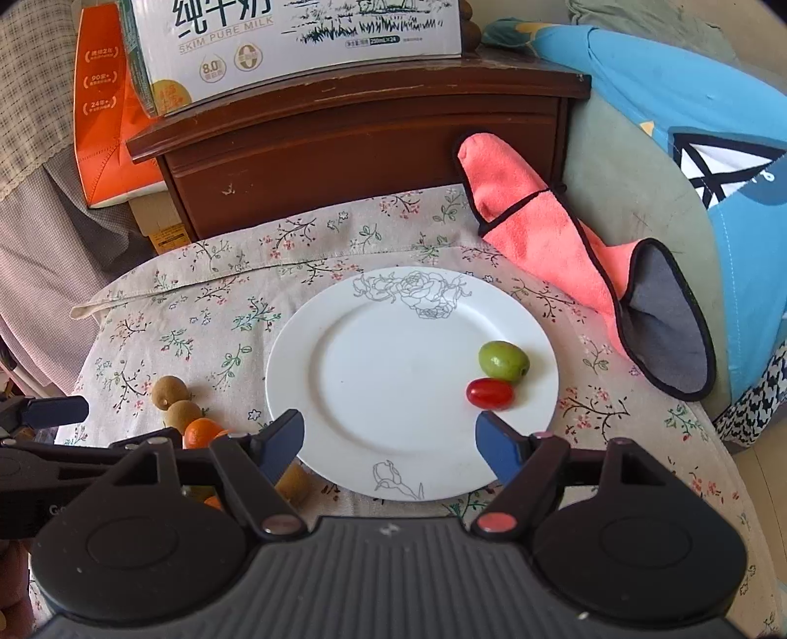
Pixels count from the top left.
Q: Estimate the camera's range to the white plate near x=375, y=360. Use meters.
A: 0.269 meters
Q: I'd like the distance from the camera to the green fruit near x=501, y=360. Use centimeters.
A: 23.1 centimeters
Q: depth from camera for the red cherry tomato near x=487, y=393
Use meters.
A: 0.222 meters
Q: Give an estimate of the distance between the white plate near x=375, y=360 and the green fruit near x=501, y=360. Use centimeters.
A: 9.1 centimeters
